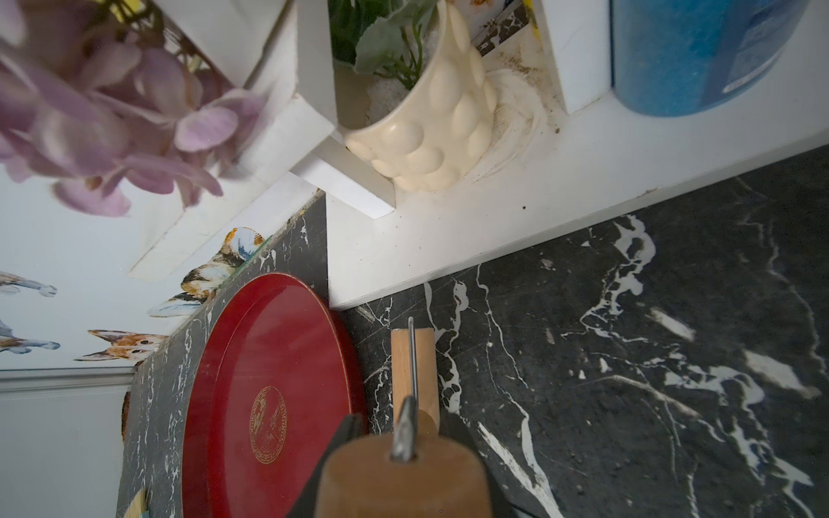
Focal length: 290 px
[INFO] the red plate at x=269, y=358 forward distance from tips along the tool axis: 0.195m
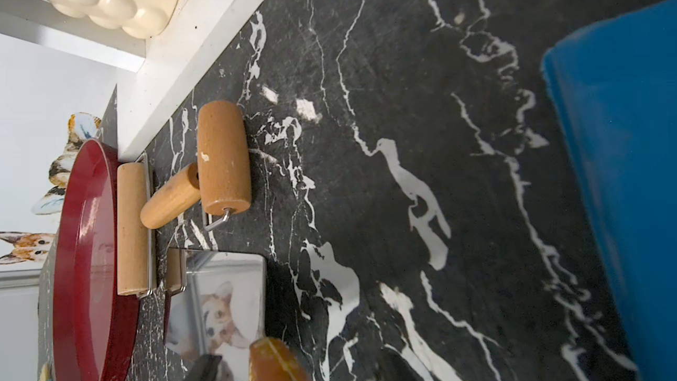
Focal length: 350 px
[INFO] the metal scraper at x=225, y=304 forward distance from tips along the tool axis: 0.086m
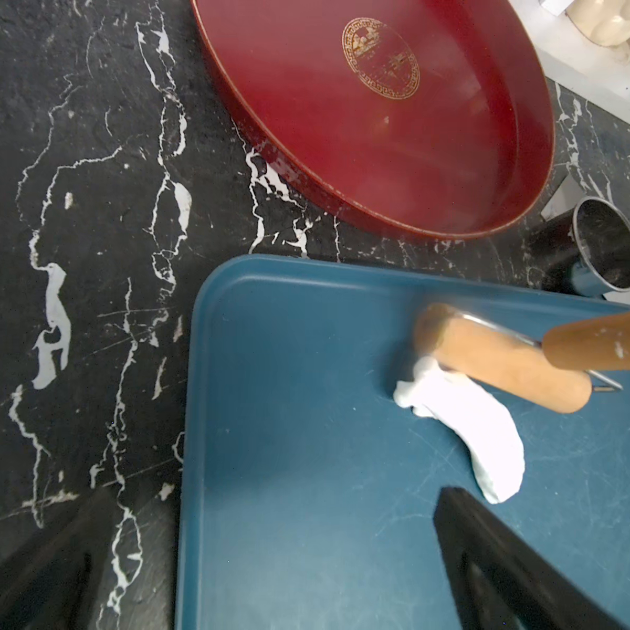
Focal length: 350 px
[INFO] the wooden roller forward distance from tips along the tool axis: 0.093m
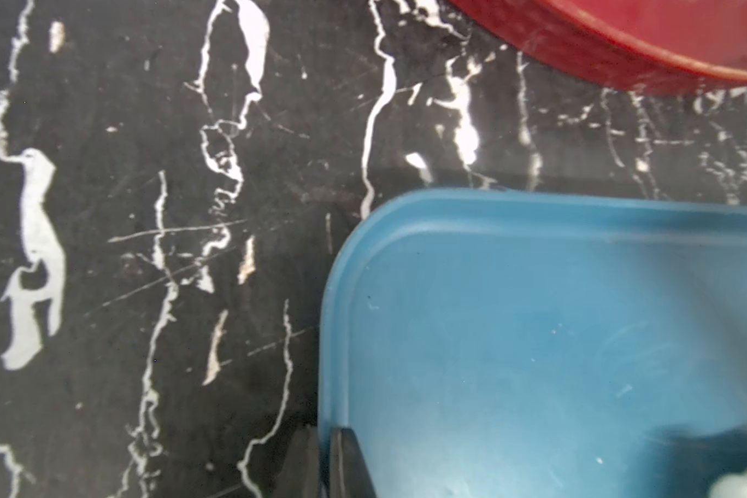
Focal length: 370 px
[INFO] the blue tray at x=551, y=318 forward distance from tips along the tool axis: 0.026m
